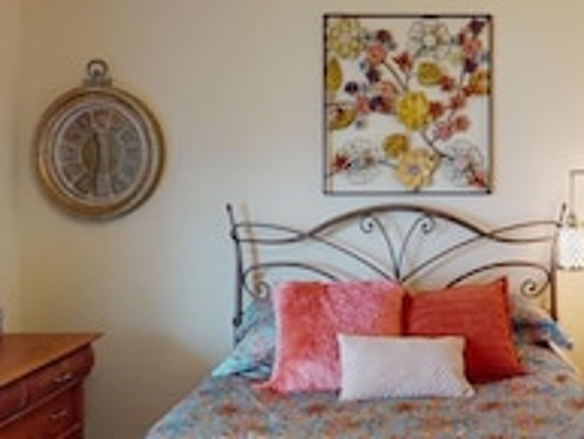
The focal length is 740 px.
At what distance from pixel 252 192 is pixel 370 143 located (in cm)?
63

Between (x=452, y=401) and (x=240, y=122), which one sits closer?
(x=452, y=401)

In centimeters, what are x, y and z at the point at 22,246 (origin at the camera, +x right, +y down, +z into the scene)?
(-127, 15, 409)

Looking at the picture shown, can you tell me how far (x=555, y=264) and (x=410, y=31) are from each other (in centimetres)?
134

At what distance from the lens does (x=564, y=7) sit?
3.49 meters

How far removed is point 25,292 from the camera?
4.07 meters

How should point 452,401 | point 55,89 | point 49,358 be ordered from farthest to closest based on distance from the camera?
point 55,89 > point 49,358 > point 452,401

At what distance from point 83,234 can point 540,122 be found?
7.67 ft

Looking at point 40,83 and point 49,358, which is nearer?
point 49,358

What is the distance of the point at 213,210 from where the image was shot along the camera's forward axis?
3836 mm

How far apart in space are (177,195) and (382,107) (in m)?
1.10

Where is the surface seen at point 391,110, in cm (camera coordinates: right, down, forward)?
(52, -53, 364)

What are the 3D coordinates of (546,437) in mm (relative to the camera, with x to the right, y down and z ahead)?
(767, 654, 2083)

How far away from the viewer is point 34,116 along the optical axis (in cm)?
408

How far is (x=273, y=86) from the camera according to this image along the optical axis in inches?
149

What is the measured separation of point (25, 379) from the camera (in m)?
3.09

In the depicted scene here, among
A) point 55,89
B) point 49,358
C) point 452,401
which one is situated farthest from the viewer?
point 55,89

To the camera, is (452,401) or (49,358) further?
(49,358)

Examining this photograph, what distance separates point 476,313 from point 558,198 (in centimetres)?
91

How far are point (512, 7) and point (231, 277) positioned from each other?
6.29 ft

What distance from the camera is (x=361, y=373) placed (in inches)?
106

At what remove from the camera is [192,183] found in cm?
386

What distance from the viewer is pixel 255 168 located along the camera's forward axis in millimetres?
3798
